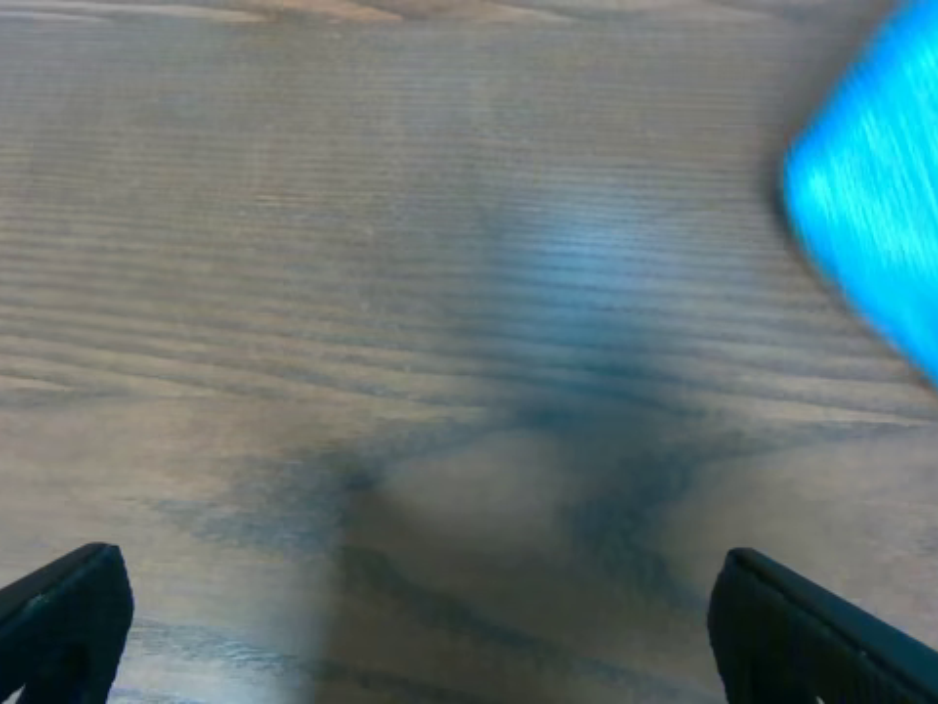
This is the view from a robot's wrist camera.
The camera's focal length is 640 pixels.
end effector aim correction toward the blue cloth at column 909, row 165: right 14.8 centimetres and up 4.0 centimetres
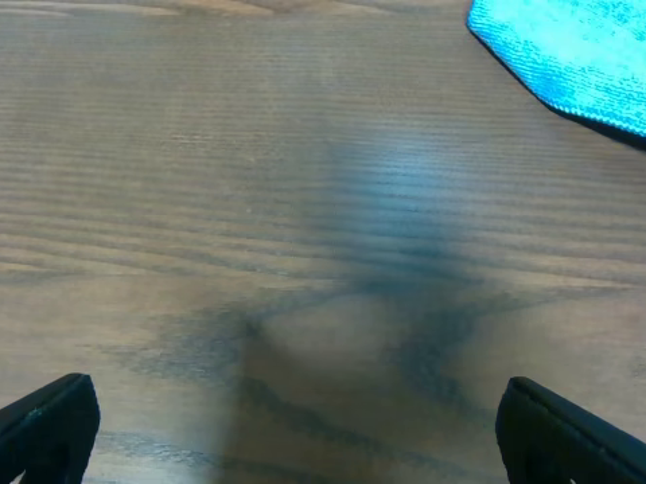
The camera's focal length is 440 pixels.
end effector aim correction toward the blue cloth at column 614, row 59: right 17.9 centimetres and up 5.8 centimetres
